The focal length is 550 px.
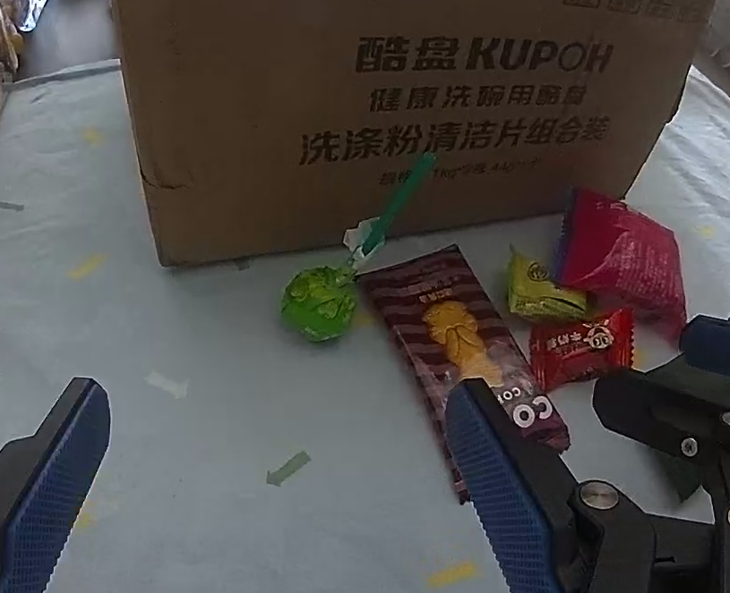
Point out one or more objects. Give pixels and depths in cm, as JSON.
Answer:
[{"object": "long brown coffee bar", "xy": [459, 350], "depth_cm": 19.1}]

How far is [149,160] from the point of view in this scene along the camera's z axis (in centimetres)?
15.9

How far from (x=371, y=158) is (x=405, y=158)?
0.044 ft

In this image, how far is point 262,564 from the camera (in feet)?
0.474

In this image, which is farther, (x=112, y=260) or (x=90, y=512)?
(x=112, y=260)

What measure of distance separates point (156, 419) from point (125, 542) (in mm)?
43

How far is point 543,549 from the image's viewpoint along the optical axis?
73mm

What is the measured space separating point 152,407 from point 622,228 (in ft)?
0.629

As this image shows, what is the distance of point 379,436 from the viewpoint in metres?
0.176

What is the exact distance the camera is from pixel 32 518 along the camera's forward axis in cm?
7.0

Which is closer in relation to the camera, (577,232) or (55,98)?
(577,232)

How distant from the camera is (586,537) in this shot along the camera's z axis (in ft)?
0.244

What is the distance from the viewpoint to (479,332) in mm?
197

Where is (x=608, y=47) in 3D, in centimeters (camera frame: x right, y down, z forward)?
(9.5, -8.9, 17.7)

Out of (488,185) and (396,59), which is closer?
(396,59)

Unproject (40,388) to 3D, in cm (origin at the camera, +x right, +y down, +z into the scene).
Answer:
(-11.0, 3.5, 16.5)

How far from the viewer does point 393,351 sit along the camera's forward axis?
197 mm

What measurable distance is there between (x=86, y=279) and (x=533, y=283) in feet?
0.571
